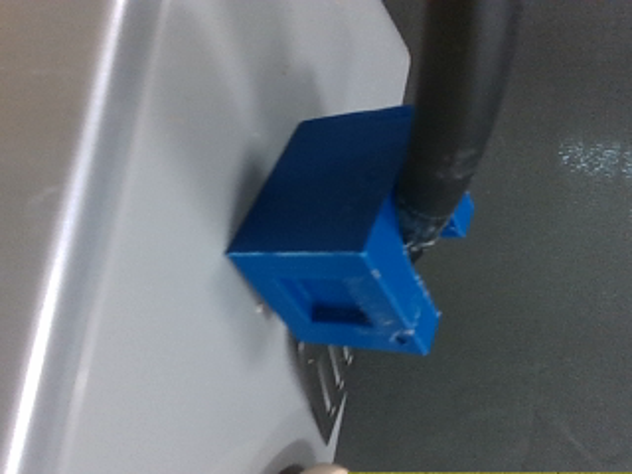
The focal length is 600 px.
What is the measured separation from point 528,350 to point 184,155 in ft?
1.047

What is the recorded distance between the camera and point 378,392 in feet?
1.365

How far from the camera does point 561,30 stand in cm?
41.9

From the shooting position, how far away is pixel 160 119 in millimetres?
118

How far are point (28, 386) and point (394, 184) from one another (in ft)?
0.270

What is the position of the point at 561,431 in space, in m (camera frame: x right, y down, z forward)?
(0.145, 0.121, 0.374)

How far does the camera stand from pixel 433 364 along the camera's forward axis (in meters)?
0.407

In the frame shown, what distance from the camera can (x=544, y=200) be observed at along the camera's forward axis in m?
0.401

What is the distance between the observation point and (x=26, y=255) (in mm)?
103

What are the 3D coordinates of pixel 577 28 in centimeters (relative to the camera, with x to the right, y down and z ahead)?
(17.2, -14.0, 41.5)

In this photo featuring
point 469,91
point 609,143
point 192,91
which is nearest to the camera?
point 469,91

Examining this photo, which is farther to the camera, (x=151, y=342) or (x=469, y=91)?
(x=151, y=342)

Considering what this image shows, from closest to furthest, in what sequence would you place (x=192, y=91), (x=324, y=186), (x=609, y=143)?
1. (x=192, y=91)
2. (x=324, y=186)
3. (x=609, y=143)

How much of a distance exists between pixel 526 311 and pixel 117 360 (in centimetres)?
32.5

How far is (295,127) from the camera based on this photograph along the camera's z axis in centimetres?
17.3

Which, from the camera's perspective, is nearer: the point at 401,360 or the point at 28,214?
the point at 28,214

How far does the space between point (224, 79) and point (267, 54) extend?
0.021 m

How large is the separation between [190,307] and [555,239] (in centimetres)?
31.4

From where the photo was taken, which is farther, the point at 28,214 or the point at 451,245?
the point at 451,245

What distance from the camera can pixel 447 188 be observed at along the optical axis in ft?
0.398

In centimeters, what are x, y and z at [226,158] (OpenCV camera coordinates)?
(-2.3, -1.8, 14.2)

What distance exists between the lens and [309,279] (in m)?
0.153

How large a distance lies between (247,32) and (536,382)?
1.042 feet
